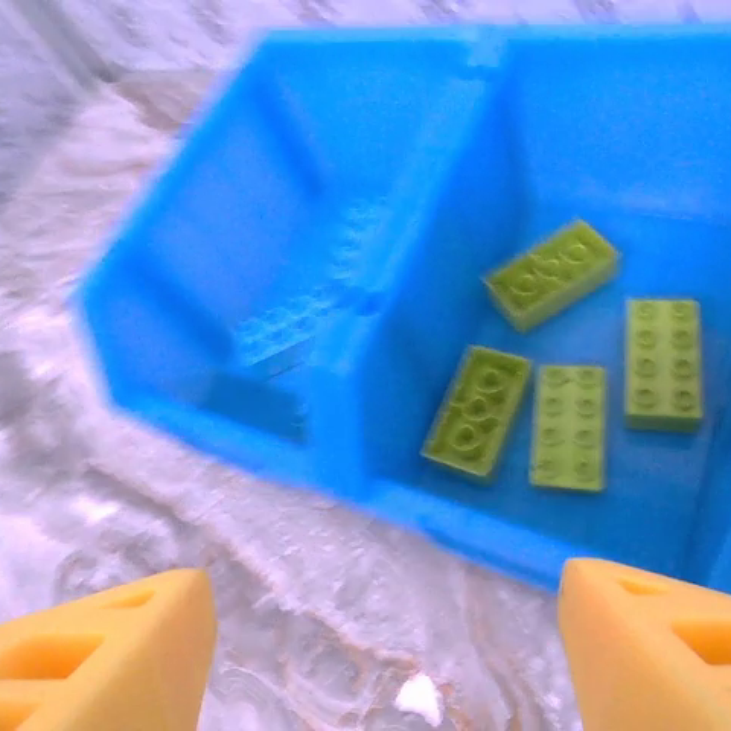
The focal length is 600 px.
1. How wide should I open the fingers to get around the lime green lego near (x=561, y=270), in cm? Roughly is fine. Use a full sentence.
Measured across, the lime green lego near (x=561, y=270) comes to 4 cm.
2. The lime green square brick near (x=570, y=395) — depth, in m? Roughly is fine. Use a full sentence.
The depth of the lime green square brick near (x=570, y=395) is 0.29 m.
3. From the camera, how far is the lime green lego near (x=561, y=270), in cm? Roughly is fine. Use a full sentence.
Seen from the camera, the lime green lego near (x=561, y=270) lies at a depth of 32 cm.
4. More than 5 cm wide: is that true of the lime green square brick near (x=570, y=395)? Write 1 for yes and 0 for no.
0
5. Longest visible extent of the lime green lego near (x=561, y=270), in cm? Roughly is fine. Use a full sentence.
End to end, the lime green lego near (x=561, y=270) spans about 7 cm.
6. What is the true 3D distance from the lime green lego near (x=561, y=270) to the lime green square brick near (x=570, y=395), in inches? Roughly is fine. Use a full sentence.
The direct distance between the lime green lego near (x=561, y=270) and the lime green square brick near (x=570, y=395) works out to 3 in.
